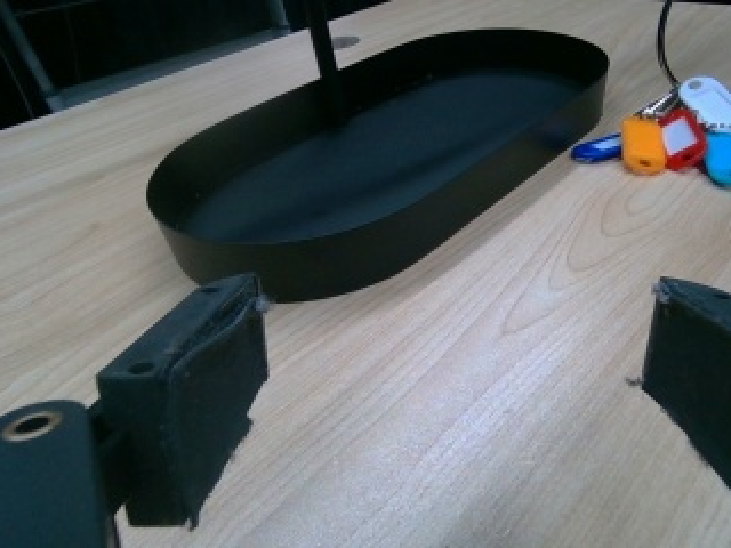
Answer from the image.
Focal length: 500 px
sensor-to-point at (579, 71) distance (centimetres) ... 33.1
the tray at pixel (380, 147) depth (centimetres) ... 31.4
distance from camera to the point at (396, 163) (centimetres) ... 29.4
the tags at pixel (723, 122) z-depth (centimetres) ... 24.5
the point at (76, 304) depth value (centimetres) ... 23.7
